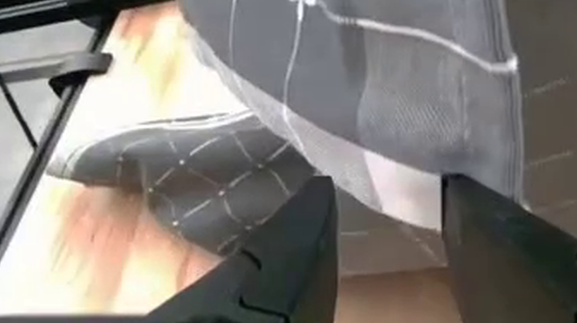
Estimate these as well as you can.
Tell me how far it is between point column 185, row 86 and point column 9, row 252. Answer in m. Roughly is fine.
~0.18 meters
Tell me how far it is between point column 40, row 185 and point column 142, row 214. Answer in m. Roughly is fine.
~0.10 meters
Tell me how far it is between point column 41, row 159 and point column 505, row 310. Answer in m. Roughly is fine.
~0.46 meters
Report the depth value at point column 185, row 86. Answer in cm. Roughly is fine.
~49 centimeters
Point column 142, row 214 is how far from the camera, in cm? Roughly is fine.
~40 centimeters
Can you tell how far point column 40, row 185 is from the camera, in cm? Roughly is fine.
~45 centimeters
